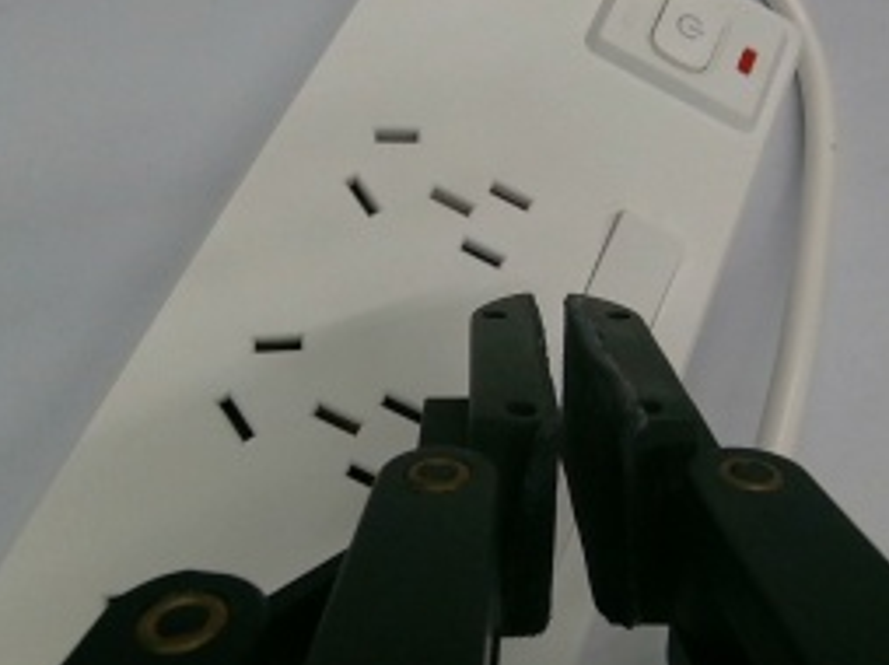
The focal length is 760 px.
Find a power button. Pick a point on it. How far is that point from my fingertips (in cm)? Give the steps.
Where the fingertips would meet: pixel (565, 367), depth ~ 11.2 cm
Power button: pixel (691, 22), depth ~ 15.6 cm
Forward = object depth - fingertip depth = 15.6 - 11.2 = 4.4 cm
Right of the fingertips ~ 3.0 cm
Down from the fingertips ~ -7.0 cm
Distance = sqrt(forward**2 + right**2 + down**2) = sqrt(4.4**2 + 3.0**2 + (-7.0)**2) = 8.8 cm
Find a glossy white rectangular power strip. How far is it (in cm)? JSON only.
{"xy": [495, 162], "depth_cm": 14.2}
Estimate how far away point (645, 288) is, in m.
0.141
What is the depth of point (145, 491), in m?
0.116
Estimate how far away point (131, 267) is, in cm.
14.8
